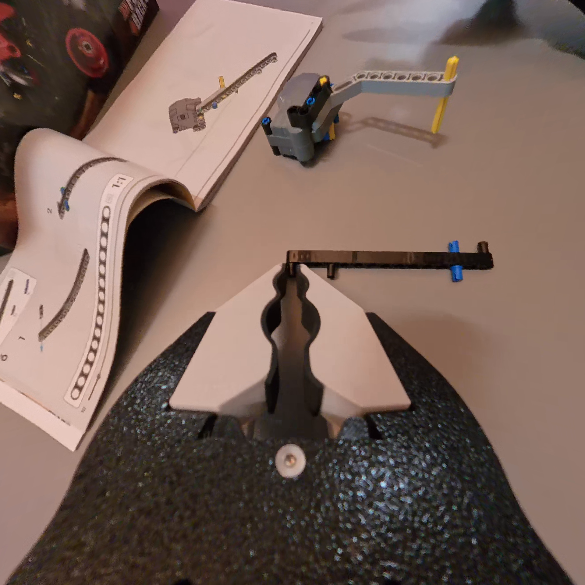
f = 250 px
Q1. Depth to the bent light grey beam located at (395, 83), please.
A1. around 0.139m

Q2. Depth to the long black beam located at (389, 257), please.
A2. around 0.148m

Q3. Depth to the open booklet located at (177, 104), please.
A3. around 0.202m

